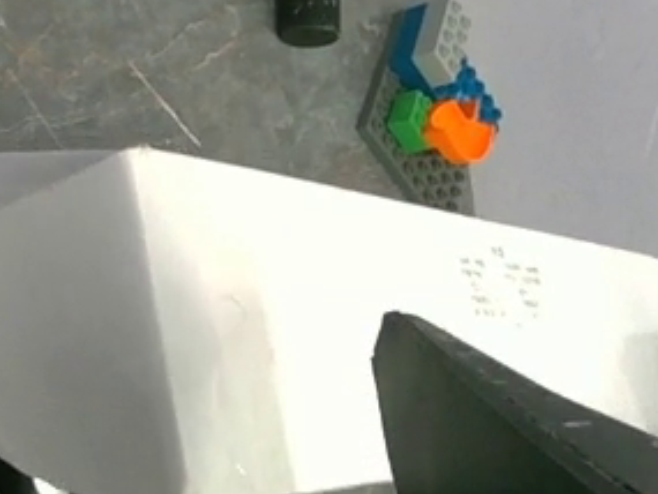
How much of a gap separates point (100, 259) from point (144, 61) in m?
0.417

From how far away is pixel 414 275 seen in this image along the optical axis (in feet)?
0.744

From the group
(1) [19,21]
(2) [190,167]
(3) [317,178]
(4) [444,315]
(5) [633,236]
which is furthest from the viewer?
(5) [633,236]

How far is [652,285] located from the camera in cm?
36.5

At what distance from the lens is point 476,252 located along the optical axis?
0.259 metres

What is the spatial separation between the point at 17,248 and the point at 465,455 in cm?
8.8

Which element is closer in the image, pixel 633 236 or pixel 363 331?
pixel 363 331

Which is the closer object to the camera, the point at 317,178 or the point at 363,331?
the point at 363,331

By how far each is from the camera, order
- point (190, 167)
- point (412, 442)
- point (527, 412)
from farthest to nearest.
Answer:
point (190, 167) > point (412, 442) > point (527, 412)

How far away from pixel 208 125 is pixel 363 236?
1.307 feet

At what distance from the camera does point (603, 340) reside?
31.0cm

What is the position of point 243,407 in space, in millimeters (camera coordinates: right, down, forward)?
(-14, 26, 166)

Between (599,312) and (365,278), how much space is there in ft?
0.405

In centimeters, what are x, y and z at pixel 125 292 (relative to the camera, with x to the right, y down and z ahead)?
(-3.3, 0.7, 15.8)

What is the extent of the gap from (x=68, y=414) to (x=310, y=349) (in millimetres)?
47

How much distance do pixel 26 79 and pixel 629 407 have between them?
0.318m

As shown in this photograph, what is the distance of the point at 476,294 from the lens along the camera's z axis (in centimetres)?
25.0

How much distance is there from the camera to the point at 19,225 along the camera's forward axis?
0.169 m

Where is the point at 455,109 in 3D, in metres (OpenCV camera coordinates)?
(0.087, -0.101, 0.763)

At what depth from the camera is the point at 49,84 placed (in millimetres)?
494

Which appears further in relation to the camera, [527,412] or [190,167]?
[190,167]

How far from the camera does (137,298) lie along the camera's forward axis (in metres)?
0.157

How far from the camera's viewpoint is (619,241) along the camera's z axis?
85.8cm
